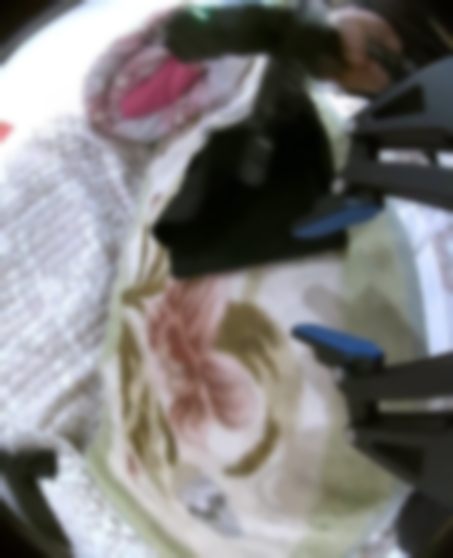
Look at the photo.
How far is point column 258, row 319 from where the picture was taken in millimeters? 175
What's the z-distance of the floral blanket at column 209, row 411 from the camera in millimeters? 190
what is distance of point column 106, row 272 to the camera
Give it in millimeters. 416
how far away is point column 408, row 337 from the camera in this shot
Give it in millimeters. 102
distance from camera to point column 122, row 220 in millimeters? 474
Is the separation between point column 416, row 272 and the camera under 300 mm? yes
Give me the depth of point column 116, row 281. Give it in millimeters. 396
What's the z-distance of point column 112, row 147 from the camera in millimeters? 443
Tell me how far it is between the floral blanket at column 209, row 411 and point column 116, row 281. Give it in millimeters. 333
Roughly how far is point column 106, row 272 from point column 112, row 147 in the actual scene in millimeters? 373
